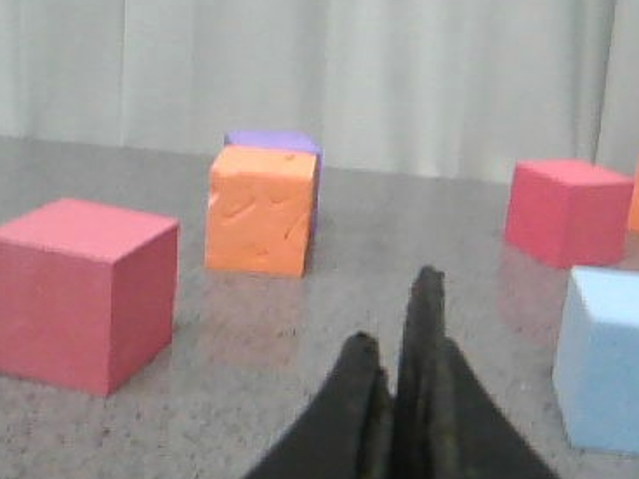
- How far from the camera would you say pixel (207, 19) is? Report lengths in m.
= 0.773
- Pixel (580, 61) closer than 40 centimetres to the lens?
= no
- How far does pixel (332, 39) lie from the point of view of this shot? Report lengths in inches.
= 30.5
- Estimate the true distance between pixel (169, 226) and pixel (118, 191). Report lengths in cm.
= 27.9
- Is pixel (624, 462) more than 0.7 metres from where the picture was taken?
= no
